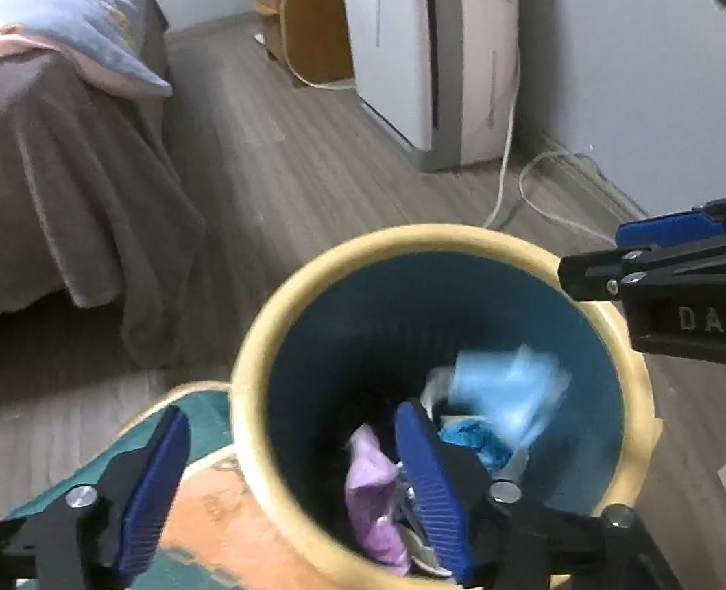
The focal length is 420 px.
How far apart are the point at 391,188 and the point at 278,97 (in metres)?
0.64

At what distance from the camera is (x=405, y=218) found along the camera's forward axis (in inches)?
29.72

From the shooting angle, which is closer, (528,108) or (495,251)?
(495,251)

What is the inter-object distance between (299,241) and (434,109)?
0.37 meters

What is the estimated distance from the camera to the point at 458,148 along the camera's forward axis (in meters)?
0.83

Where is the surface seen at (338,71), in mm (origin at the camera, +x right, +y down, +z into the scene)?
(-57, -728, 1244)

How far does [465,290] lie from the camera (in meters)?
0.33

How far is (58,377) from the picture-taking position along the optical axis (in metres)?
0.54

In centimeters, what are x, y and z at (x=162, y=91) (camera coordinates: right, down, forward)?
(-24.4, -26.3, 44.8)

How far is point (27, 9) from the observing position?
303 millimetres

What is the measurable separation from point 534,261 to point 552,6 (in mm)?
672

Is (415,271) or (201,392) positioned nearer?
(201,392)

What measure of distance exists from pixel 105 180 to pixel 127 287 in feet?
0.48

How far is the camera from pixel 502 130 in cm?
83.2

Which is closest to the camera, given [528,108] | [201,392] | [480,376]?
[201,392]

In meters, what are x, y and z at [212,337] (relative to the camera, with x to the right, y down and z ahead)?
(-0.221, 0.062, 0.591)

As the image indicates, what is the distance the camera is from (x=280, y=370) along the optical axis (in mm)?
260

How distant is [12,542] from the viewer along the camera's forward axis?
4.9 centimetres

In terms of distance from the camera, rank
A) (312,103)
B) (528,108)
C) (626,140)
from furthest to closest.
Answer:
1. (312,103)
2. (528,108)
3. (626,140)

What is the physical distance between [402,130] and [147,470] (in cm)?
90.1

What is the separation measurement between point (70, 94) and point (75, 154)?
0.08 meters

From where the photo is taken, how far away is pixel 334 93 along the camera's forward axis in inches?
47.19

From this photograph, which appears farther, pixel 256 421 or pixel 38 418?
pixel 38 418
